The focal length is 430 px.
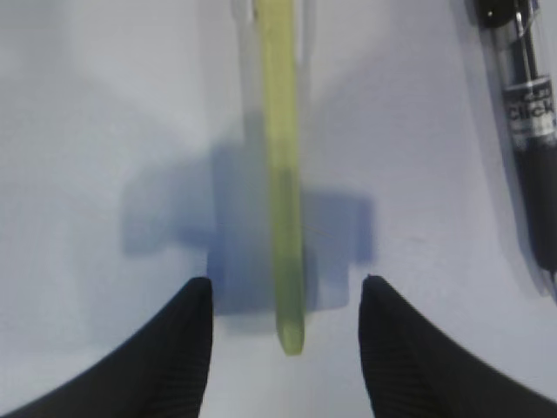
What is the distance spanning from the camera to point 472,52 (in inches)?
4.74

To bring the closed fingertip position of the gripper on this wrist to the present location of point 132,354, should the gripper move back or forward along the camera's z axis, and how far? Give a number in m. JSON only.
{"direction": "back", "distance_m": 0.040}

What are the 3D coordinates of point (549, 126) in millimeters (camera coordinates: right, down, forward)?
(74, -19, 118)

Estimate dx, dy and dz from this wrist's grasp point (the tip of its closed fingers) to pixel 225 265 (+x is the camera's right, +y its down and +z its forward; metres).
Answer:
(-0.018, -0.011, 0.006)

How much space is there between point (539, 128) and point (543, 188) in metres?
0.018

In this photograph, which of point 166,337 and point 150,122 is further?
point 150,122

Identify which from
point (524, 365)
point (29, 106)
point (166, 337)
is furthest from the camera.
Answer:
point (524, 365)

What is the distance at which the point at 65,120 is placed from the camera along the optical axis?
0.376 feet

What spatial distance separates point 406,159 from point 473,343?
0.066 m

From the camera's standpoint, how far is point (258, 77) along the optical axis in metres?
0.116

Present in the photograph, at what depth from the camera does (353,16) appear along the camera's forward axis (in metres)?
0.116

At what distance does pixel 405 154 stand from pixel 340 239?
31mm

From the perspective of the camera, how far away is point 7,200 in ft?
0.386

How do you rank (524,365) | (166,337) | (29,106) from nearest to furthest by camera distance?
(166,337) < (29,106) < (524,365)

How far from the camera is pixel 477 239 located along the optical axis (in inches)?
5.22

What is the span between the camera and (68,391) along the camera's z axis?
69mm

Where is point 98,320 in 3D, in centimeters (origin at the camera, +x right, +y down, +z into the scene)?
(-5.3, 3.7, 12.7)

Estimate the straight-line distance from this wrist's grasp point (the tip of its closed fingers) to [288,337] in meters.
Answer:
0.009

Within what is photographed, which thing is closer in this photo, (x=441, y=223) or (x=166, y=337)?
(x=166, y=337)

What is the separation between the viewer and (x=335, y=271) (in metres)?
0.130

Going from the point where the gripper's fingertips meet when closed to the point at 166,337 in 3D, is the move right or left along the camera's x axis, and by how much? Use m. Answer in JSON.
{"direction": "left", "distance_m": 0.025}

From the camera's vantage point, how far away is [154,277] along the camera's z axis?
0.126m

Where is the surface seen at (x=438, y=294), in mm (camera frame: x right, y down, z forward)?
(50, 31, 135)

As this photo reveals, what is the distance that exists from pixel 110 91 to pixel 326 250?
0.247ft

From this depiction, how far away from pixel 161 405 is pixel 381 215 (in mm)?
80
